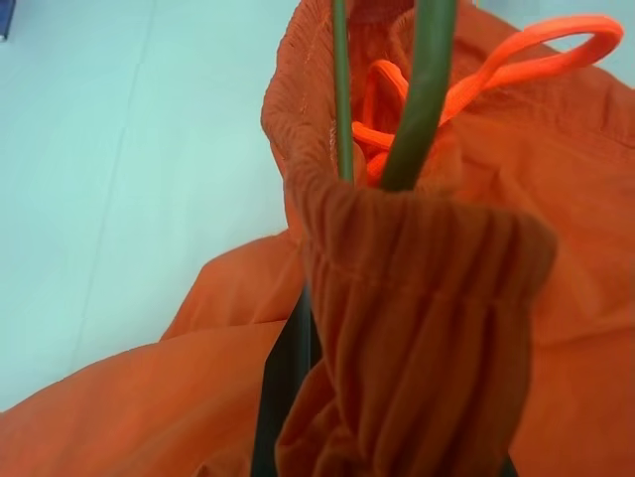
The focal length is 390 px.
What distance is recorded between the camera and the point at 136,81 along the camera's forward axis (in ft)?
1.11

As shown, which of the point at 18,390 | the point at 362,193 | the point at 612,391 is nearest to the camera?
the point at 362,193

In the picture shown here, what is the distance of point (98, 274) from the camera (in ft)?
0.85

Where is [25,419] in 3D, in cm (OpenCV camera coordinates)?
(-13.2, 8.1, 17.3)

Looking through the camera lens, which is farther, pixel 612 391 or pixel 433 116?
pixel 612 391

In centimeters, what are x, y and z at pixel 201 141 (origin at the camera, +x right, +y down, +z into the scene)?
(-8.4, -7.0, 27.9)

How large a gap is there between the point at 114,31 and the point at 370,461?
1.534 feet

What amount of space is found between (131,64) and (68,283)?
21.2 centimetres

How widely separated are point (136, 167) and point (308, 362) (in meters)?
0.27

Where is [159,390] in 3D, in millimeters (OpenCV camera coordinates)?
(-63, 59, 152)

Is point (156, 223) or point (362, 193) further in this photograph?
point (156, 223)

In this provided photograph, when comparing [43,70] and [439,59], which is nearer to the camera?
[439,59]

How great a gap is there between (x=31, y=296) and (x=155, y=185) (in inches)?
4.58

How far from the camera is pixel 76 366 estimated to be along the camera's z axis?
23.2 centimetres

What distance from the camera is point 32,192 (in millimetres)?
321

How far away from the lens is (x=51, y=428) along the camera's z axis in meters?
0.16

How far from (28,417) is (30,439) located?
0.46 inches

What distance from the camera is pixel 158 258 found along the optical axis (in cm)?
24.7

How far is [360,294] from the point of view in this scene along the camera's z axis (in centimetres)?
5.8

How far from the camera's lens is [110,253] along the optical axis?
0.26 meters

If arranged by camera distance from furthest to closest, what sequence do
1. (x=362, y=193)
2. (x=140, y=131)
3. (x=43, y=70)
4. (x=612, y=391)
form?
(x=43, y=70) > (x=140, y=131) > (x=612, y=391) > (x=362, y=193)

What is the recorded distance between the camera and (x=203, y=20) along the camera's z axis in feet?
1.13

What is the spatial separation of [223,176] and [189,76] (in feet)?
0.39
